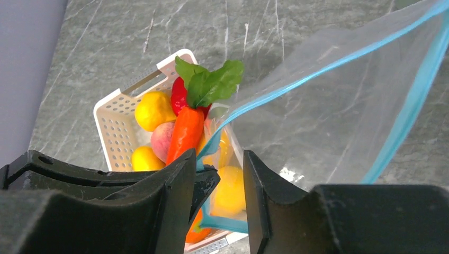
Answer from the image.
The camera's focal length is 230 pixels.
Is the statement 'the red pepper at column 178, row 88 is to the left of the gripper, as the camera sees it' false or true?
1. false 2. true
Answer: 2.
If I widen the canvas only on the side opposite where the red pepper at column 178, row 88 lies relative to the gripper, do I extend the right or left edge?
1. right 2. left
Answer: 1.
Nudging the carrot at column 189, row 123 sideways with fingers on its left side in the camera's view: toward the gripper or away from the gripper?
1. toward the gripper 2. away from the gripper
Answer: 1.
